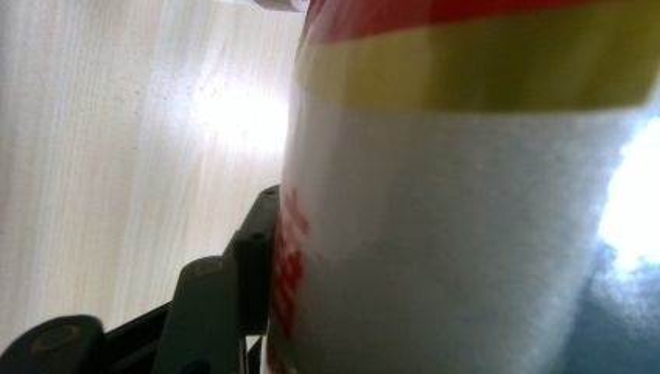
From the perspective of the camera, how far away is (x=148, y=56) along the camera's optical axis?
0.624ft

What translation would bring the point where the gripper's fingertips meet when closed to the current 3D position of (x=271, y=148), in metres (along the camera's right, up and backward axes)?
(-0.079, 0.053, -0.299)

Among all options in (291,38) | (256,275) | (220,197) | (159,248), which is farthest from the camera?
(291,38)

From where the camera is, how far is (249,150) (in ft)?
1.150

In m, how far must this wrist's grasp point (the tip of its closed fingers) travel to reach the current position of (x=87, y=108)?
0.140

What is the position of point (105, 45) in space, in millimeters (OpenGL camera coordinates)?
(-108, 68, -162)

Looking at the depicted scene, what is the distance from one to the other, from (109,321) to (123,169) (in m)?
0.095

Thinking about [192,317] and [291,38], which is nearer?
[192,317]

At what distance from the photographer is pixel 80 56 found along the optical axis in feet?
0.495

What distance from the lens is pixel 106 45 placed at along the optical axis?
163 mm

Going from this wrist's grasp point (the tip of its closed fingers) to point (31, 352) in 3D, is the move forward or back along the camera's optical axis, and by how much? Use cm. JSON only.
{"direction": "back", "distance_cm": 5.8}

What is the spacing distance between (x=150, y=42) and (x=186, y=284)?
172 mm

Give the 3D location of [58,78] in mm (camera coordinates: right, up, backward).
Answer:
(-116, 46, -144)

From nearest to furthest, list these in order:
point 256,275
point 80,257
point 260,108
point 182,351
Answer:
point 182,351 < point 256,275 < point 80,257 < point 260,108

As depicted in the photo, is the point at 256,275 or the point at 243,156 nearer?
the point at 256,275

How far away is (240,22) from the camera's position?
280mm

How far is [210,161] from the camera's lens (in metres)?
0.279

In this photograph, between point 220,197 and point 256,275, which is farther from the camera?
point 220,197

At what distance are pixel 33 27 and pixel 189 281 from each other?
133 millimetres

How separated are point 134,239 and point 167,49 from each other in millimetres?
118

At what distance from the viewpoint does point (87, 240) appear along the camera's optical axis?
17.5 cm

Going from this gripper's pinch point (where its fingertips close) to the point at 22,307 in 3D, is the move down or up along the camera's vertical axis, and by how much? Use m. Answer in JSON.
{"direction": "down", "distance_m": 0.047}

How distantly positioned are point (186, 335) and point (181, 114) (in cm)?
20.2

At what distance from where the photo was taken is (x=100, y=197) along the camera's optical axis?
17.7 centimetres

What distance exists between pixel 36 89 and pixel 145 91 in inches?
2.36

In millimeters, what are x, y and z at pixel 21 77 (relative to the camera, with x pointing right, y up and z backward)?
(-119, 42, -130)

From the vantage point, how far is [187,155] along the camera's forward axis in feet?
0.809
